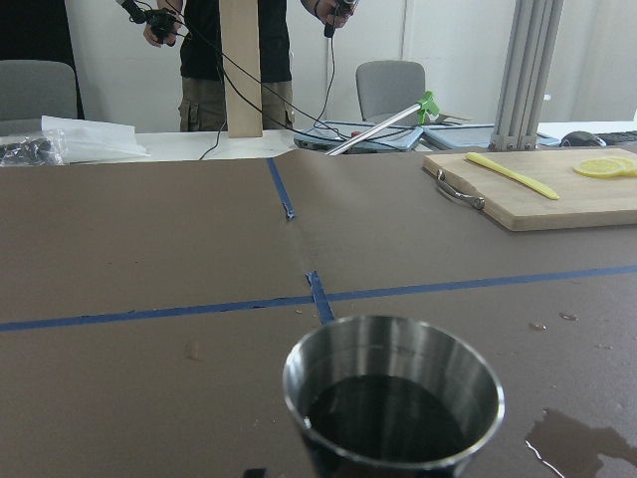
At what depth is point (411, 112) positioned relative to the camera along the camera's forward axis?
1.239 m

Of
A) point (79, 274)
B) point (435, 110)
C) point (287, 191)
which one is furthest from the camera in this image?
point (435, 110)

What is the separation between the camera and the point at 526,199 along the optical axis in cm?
50.1

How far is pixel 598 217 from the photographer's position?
47.4 cm

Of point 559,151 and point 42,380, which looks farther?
point 559,151

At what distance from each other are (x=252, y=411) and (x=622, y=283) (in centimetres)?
31.5

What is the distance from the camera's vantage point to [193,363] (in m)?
0.282

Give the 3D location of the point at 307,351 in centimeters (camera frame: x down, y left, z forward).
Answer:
(3.7, 0.4, 15.6)

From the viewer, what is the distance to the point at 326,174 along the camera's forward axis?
0.630m

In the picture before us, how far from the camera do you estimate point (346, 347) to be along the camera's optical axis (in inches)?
6.53

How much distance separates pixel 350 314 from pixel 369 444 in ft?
0.542

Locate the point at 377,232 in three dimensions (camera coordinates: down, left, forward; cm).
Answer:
(-0.9, -5.8, 46.0)

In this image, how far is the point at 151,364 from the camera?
0.922 ft

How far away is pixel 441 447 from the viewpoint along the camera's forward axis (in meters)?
0.155

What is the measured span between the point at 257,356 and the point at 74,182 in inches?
16.91

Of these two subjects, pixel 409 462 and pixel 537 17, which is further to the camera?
pixel 537 17

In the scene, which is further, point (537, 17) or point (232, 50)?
point (232, 50)

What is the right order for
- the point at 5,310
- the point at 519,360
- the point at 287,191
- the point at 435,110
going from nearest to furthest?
the point at 519,360
the point at 5,310
the point at 287,191
the point at 435,110

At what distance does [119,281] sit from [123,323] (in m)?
0.062

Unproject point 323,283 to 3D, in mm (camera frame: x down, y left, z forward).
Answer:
(33, -4, 371)

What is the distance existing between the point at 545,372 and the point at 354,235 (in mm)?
220

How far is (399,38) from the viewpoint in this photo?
2.475 meters

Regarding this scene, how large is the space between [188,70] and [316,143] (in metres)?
0.693
